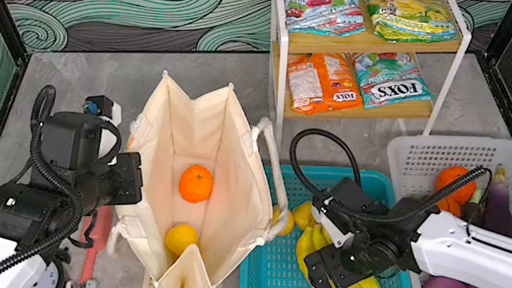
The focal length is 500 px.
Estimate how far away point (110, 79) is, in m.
1.191
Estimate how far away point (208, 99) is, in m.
0.768
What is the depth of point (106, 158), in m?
0.628
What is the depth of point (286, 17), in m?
0.791
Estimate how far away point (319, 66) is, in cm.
94.6
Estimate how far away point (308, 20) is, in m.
0.783
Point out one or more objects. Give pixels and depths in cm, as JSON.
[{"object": "pink green candy bag", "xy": [326, 1], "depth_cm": 79.6}, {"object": "orange Fox's candy bag", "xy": [319, 82], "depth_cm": 93.5}, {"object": "teal Fox's candy bag", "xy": [376, 70], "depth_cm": 94.7}, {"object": "white wooden shelf rack", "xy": [345, 44], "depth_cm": 78.9}]
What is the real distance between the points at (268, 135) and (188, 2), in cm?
45.5
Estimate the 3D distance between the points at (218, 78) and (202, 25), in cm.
13.6
